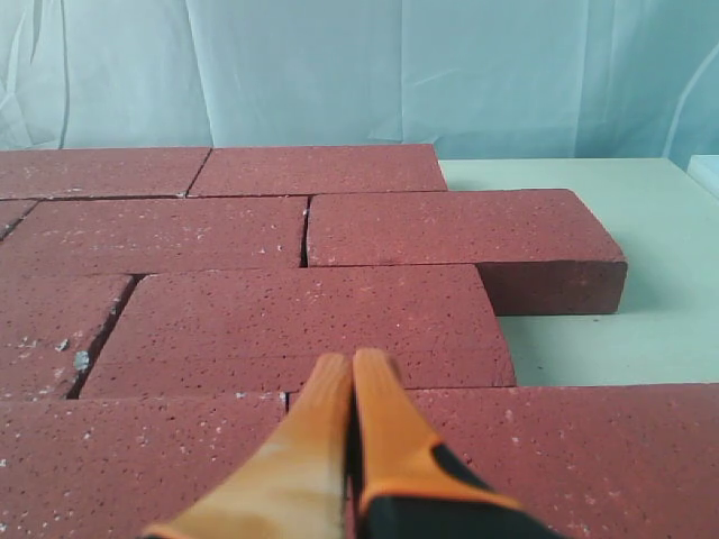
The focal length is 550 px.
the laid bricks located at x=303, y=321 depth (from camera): 35.0 centimetres
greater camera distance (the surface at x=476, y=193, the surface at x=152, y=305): the surface at x=476, y=193
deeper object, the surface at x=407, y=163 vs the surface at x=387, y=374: the surface at x=407, y=163
